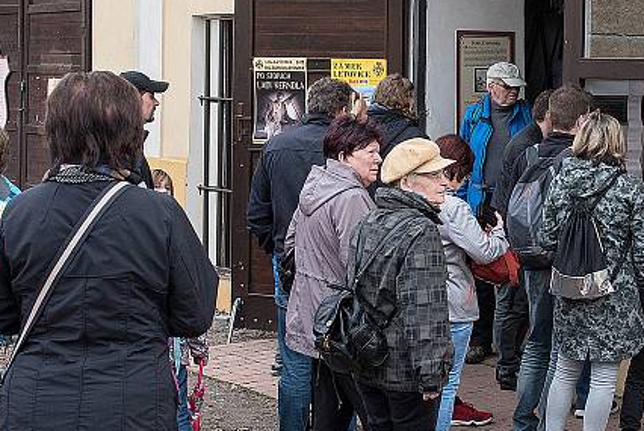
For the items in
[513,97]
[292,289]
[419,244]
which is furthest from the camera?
[513,97]

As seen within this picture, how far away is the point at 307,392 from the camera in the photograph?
732 centimetres

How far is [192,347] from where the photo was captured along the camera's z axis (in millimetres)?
7316

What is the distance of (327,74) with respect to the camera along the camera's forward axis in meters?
10.5

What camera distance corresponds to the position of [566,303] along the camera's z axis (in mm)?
7410

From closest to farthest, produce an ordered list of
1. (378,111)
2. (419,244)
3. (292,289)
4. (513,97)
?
1. (419,244)
2. (292,289)
3. (378,111)
4. (513,97)

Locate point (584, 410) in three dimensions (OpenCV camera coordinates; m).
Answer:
(1.26, 0.94, 8.02)

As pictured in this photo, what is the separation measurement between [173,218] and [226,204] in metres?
7.81

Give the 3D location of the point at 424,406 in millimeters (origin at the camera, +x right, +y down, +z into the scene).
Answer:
(361, 673, 5879)

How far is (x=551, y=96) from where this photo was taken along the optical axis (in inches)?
331

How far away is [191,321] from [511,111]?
6038 mm

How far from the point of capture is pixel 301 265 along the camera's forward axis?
681 centimetres

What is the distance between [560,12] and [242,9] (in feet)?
7.08

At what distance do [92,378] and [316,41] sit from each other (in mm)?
6532

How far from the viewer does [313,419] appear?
671 centimetres

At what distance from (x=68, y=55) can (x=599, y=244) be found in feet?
24.4

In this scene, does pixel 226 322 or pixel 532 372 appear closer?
pixel 532 372

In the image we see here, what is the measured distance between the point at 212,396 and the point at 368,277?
12.1 feet

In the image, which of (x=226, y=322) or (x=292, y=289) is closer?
(x=292, y=289)

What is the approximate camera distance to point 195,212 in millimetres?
12307

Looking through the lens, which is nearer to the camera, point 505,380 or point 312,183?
point 312,183

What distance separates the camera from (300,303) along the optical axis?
6.85m

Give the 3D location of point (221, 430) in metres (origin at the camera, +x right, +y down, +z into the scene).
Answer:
(-0.52, 1.11, 8.57)
